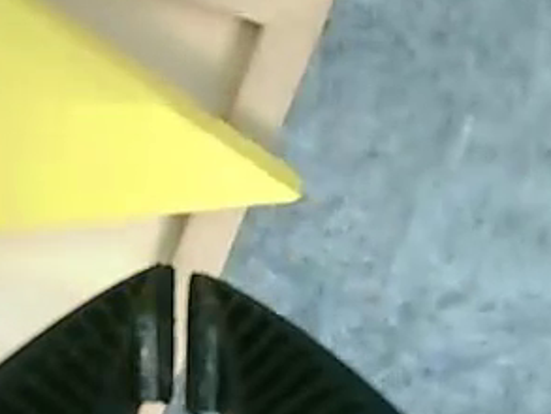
What's the distance from my viewpoint to the yellow triangle seen at x=36, y=104 in cm? Digits only.
=> 15.0
Figure out whether the point at x=188, y=98 or the point at x=331, y=375 is nearer the camera.
=> point at x=331, y=375
How far is the point at x=335, y=371 from me, looking through this camera in cm? Digits only.
=> 10.6
For this photo, is the point at x=514, y=38 or the point at x=309, y=396 closer to the camera?
=> point at x=309, y=396
What depth would a depth sensor at the camera report for the point at x=61, y=160 in cm? Digits only.
=> 15.5
